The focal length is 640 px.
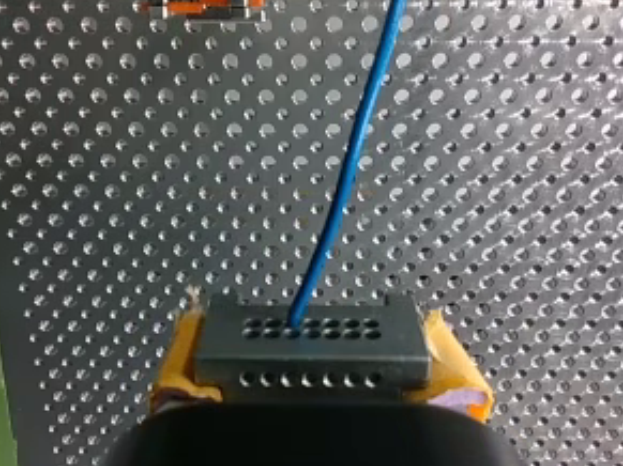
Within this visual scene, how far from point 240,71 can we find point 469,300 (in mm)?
208

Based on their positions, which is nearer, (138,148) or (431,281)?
(138,148)

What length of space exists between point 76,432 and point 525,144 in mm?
382

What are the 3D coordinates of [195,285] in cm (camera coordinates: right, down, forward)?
(-7.8, 3.5, 43.3)

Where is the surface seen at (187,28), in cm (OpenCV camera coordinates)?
(-7.1, -11.6, 36.9)

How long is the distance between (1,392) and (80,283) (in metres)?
0.118

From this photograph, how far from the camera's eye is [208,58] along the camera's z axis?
37.4 centimetres

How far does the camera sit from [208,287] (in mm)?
432

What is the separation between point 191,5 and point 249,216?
21.0 cm

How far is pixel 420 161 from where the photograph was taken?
393 mm

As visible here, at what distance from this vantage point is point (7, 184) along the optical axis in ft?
1.346

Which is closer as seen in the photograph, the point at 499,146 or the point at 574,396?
the point at 499,146

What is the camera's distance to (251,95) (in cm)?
38.1

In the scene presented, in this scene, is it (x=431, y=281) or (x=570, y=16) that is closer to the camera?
(x=570, y=16)

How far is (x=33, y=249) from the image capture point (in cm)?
42.9

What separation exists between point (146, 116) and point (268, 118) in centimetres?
7.4

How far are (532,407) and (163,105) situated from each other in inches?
12.78

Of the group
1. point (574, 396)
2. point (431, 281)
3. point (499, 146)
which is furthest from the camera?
point (574, 396)

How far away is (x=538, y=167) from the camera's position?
393mm

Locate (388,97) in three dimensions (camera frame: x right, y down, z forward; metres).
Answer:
(0.045, -0.079, 0.379)

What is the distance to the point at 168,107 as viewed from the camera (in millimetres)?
386

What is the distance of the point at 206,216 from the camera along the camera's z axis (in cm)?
41.6

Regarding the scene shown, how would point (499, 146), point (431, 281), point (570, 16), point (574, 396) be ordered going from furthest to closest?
point (574, 396) > point (431, 281) > point (499, 146) > point (570, 16)
